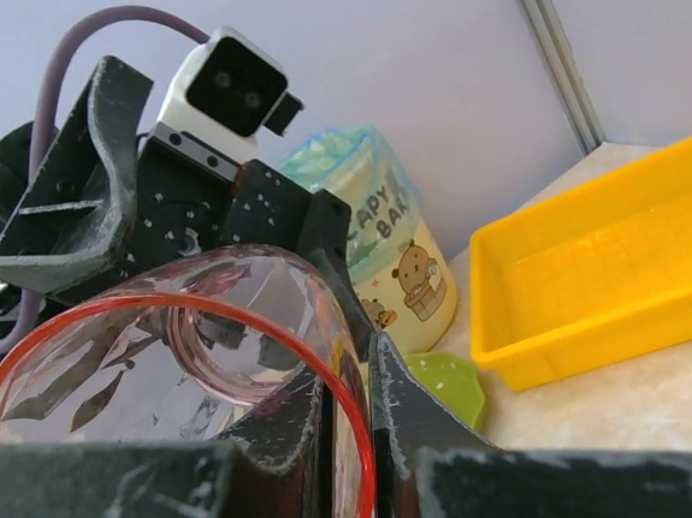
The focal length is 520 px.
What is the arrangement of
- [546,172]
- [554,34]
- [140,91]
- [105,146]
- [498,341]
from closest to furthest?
[105,146] → [140,91] → [498,341] → [554,34] → [546,172]

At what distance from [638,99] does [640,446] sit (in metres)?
0.52

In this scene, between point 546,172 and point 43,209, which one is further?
point 546,172

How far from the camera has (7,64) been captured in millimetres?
608

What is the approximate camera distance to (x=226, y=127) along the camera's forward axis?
0.28 metres

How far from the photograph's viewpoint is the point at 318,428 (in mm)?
84

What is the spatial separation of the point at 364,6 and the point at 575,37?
312 mm

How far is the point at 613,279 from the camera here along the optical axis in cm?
53.2

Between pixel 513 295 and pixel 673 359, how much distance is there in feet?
0.69

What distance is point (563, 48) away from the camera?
76.7 cm

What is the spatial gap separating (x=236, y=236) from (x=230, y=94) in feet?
0.25

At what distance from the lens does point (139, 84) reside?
0.746 ft

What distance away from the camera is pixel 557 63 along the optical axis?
77.8 centimetres

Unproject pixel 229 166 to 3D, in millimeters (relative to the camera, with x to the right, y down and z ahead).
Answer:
(-59, -47, 269)

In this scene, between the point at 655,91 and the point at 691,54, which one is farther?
the point at 655,91

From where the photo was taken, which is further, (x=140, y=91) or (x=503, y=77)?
(x=503, y=77)

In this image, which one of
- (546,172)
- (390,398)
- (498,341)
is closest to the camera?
(390,398)

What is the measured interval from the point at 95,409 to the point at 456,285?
1.990 ft

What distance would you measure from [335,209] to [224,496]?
253 mm

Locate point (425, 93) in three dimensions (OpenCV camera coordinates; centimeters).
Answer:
(11.5, -23.9, 74.9)

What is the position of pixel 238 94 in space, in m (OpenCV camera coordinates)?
(-0.055, -0.086, 0.276)

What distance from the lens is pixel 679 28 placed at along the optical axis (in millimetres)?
585

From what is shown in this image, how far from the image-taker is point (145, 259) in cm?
22.7
